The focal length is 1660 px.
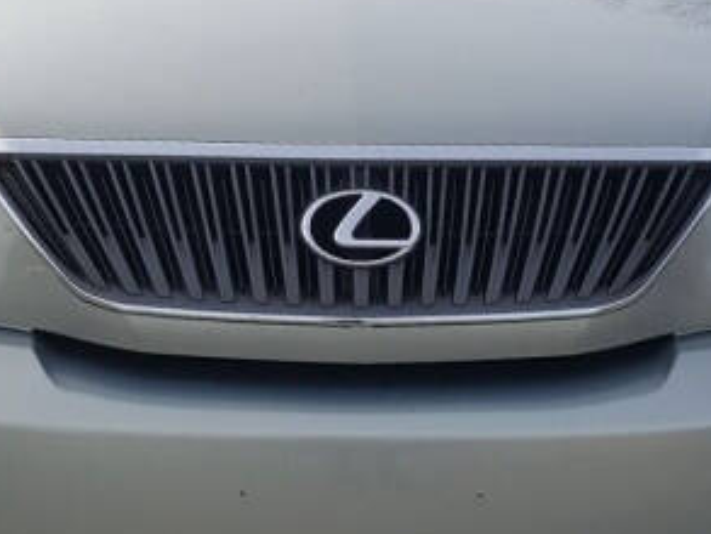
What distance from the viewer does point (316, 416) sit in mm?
1919

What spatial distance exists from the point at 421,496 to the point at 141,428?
327 millimetres

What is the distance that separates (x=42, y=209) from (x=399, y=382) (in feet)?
1.57

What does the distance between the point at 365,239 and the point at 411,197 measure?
0.08 meters

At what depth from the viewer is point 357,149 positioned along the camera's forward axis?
202 centimetres

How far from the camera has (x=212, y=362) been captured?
78.6 inches

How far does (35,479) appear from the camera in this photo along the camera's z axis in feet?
6.27

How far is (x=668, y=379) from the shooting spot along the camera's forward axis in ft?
6.52

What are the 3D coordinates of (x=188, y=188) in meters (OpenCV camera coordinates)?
(-0.20, -0.10, 2.01)

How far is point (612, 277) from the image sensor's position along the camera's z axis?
202 centimetres

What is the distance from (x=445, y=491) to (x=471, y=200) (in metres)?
0.36

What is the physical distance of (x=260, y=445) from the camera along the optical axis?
1897mm

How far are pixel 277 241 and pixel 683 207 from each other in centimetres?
51

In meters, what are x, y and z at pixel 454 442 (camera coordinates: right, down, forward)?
(0.11, 0.20, 1.91)

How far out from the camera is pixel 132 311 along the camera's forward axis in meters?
1.98

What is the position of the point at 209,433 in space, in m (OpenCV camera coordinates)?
(-0.16, 0.19, 1.90)

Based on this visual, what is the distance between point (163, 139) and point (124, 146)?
48 mm

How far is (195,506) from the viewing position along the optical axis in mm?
1905
